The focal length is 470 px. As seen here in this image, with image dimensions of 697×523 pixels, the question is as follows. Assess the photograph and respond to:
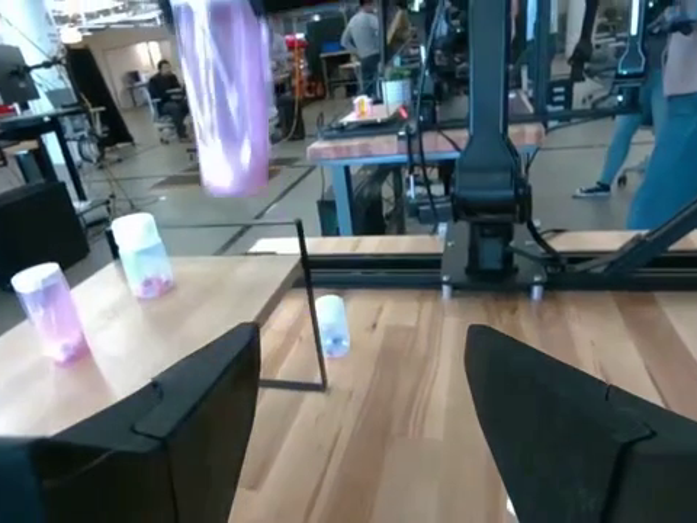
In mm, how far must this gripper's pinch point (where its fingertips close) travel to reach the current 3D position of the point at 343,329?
410

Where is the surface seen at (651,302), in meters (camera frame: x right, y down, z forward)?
(0.339, 0.046, 0.536)

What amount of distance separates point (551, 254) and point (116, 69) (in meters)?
5.304

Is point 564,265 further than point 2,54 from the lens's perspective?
No

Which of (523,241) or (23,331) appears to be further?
(523,241)

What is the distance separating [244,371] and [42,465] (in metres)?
0.054

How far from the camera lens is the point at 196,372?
0.250 ft

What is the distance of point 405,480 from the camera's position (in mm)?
361

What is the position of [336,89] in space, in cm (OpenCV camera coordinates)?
(-13.2, -177.4, 485.7)

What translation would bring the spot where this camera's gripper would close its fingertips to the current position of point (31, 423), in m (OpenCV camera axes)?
(-0.179, 0.069, 0.138)

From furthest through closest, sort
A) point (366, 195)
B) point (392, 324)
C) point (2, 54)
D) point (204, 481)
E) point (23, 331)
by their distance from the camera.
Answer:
point (2, 54) > point (366, 195) > point (392, 324) > point (23, 331) > point (204, 481)

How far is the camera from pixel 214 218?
368.6 cm

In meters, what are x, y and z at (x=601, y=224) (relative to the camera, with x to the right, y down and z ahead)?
(1.369, -0.200, 2.589)

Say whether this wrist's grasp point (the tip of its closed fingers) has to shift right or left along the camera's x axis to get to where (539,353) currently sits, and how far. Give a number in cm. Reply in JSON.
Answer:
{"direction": "right", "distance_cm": 3.0}

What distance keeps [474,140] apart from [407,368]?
0.277 metres

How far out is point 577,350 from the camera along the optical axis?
1.565 ft

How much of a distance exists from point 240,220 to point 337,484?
336.3 cm

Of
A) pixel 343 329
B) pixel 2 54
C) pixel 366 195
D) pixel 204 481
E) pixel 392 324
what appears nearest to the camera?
pixel 204 481

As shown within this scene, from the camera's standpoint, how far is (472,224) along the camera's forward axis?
60.1cm

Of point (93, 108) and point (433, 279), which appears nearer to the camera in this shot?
point (433, 279)

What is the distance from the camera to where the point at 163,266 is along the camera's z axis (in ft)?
1.260

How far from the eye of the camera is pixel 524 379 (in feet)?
0.271

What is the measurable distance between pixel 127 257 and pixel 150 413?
1.125 feet

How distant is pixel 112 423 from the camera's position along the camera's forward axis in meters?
0.059

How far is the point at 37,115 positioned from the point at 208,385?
454.5 cm

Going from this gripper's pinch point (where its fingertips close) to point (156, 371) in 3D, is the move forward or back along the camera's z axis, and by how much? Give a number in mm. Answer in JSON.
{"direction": "forward", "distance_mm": 169}

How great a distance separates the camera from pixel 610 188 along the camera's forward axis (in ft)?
9.939
